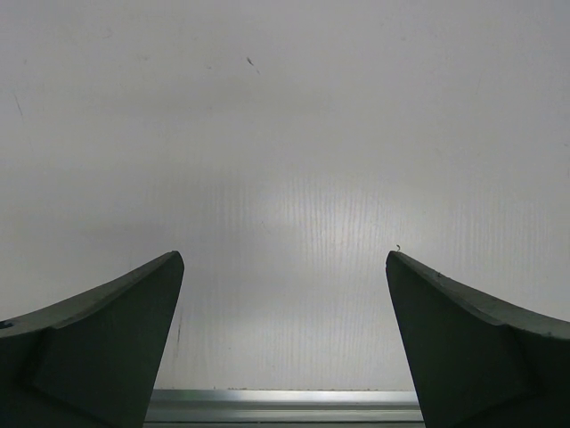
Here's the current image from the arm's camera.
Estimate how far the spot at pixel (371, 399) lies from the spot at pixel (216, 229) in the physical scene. approximately 195 mm
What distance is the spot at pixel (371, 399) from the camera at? approximately 296 mm
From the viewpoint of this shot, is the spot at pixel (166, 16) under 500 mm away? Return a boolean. true
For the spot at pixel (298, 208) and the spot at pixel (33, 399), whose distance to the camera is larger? the spot at pixel (298, 208)
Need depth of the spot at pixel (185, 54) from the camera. approximately 281 mm
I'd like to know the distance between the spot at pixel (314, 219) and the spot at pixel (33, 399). approximately 239 mm
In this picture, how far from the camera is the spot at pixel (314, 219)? approximately 291 mm
